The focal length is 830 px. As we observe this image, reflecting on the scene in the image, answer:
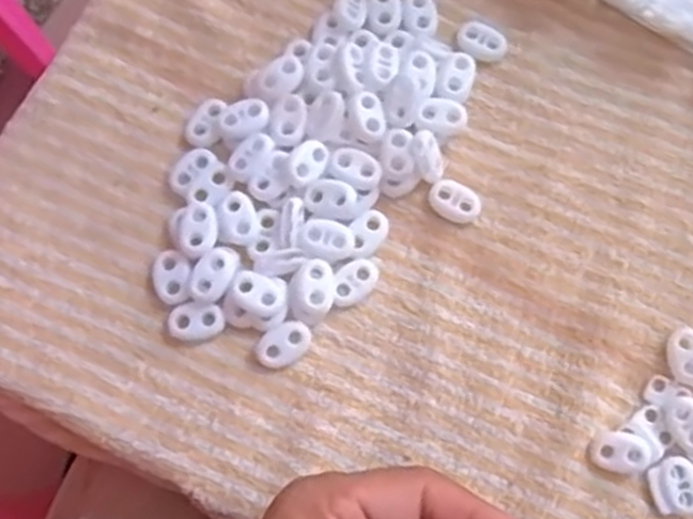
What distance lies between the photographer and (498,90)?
36.2cm

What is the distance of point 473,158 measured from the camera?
0.356 m

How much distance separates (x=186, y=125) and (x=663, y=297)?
0.697 ft

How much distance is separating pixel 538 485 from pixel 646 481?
0.042 metres

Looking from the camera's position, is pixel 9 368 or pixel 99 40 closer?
pixel 9 368

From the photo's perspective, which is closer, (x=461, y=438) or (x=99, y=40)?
(x=461, y=438)

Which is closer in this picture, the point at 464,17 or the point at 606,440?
the point at 606,440

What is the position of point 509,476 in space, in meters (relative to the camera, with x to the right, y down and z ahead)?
(0.064, 0.085, 0.322)

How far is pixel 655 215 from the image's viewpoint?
34.6 cm

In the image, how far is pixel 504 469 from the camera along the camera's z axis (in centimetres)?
32.3

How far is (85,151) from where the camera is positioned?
36.2 centimetres

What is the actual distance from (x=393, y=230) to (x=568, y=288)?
3.02 inches

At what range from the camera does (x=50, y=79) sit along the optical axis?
14.44 inches

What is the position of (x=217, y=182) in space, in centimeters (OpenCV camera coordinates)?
(-5.3, -3.2, 34.9)

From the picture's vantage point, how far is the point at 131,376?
33.7 centimetres

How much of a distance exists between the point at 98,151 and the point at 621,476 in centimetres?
25.5

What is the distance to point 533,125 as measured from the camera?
358mm

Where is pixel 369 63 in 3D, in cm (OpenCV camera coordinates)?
(1.0, -8.3, 35.1)

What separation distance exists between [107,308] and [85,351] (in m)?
0.019

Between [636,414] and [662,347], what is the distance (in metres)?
0.030

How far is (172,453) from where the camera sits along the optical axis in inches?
12.90
